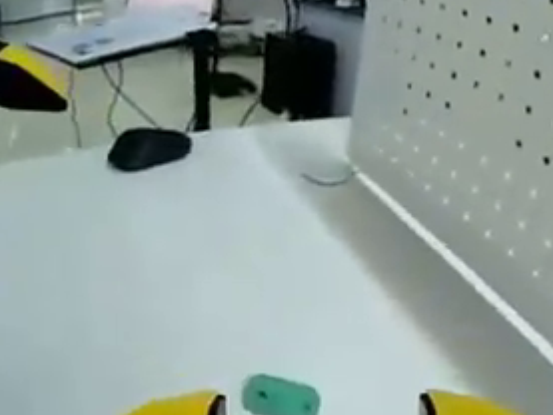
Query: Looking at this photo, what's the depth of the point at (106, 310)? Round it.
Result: About 28 cm.
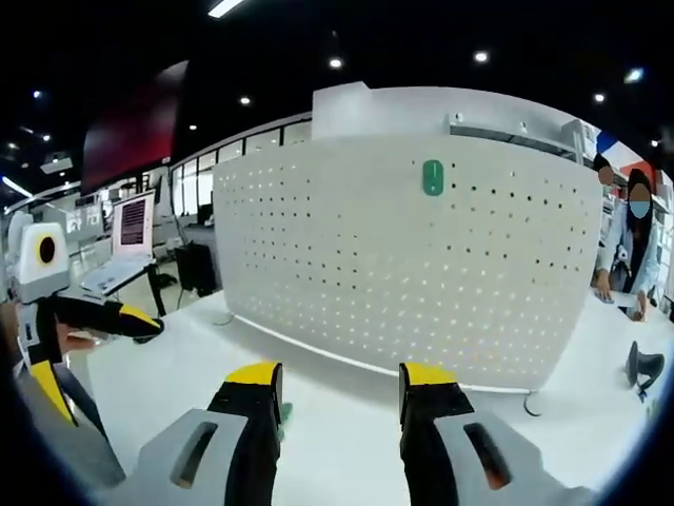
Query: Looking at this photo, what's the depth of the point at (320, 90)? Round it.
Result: About 232 cm.
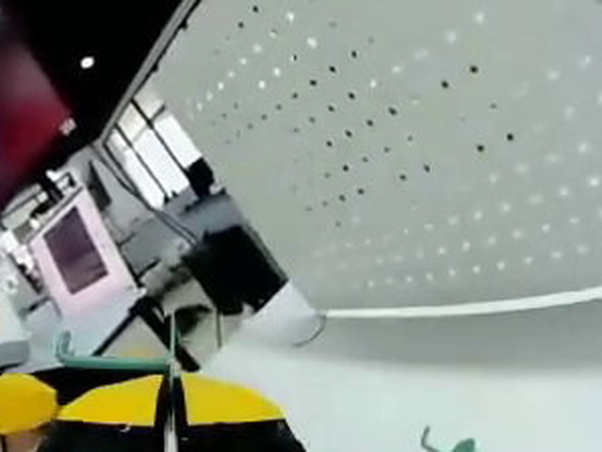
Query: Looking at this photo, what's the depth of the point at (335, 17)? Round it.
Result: About 29 cm.
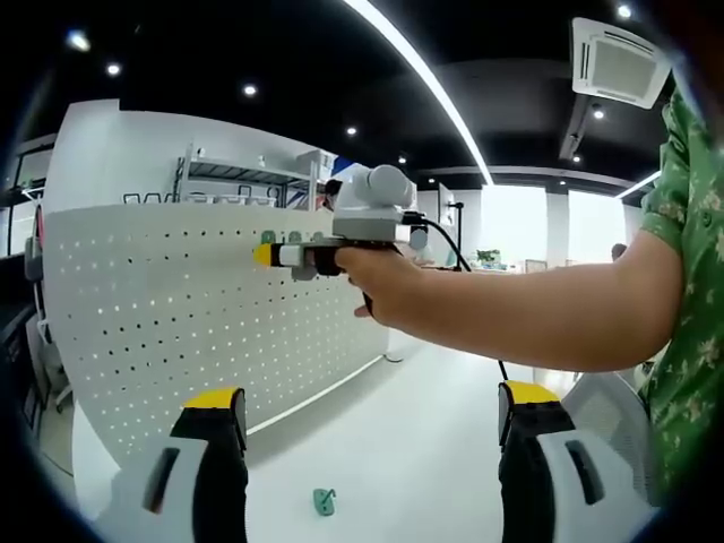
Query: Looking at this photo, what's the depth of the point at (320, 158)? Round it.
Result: About 274 cm.
